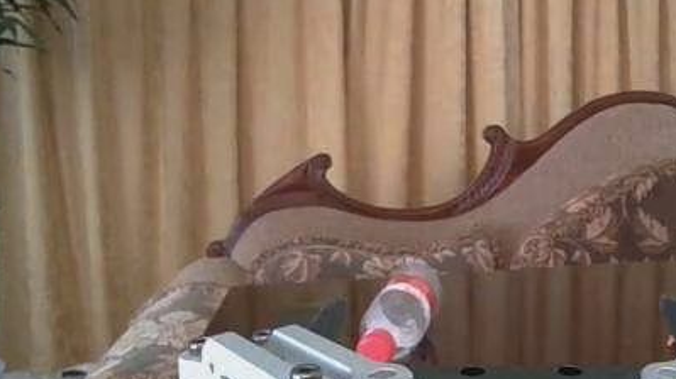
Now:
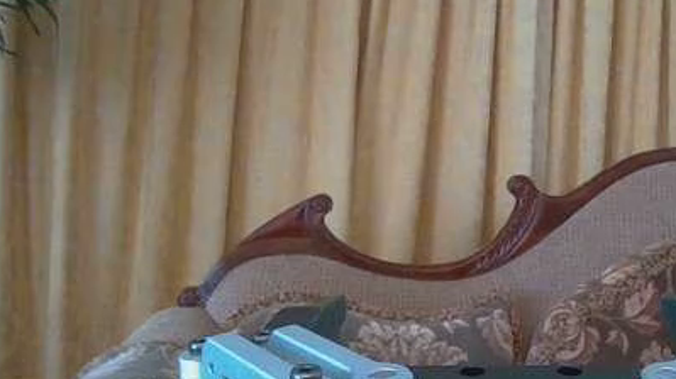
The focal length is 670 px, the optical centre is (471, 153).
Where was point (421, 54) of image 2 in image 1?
[400, 23]
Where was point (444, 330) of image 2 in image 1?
[435, 260]
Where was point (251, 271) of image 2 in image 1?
[267, 223]
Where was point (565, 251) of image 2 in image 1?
[536, 188]
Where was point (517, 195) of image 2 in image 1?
[492, 142]
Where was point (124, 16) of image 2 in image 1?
[129, 7]
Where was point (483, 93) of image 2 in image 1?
[459, 54]
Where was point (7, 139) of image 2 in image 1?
[38, 126]
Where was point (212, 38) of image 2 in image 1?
[210, 21]
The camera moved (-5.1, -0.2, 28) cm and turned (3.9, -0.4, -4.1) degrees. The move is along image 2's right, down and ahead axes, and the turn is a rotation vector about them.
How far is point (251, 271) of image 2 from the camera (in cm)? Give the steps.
Match in image 1: (267, 223)
Lens distortion: small
With the camera's turn undone = (267, 223) rotated by (-3.9, 0.4, 4.1) degrees = (264, 254)
Disparity in y = 254 - 271 = -17 px
Pixels from centre = 254 - 153 = 101 px
Depth = (focal length * move down - pixels from centre * move ahead) / disparity = (670 * (-0.2) - 101 * 28) / (-17) = (-134 - 2828) / (-17) = -2962 / (-17) = 174.2 cm
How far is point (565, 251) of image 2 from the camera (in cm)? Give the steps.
Match in image 1: (536, 188)
Lens distortion: small
With the camera's turn undone = (536, 188) rotated by (-3.9, 0.4, 4.1) degrees = (537, 239)
Disparity in x = 537 - 565 = -28 px
Pixels from centre = 537 - 471 = 66 px
Depth = (focal length * move right - pixels from centre * move ahead) / disparity = (670 * (-5.1) - 66 * 28) / (-28) = (-3417 - 1848) / (-28) = -5265 / (-28) = 188.0 cm
